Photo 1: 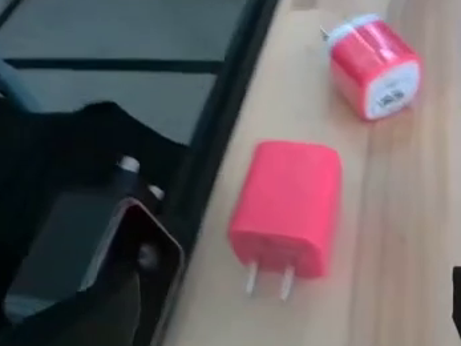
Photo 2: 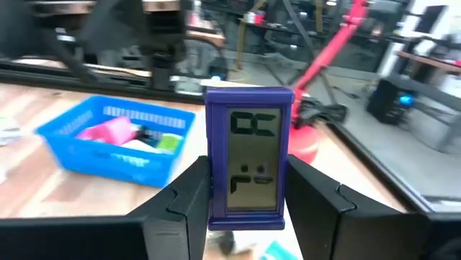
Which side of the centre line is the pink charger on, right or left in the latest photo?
left
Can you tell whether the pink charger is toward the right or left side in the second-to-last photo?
right
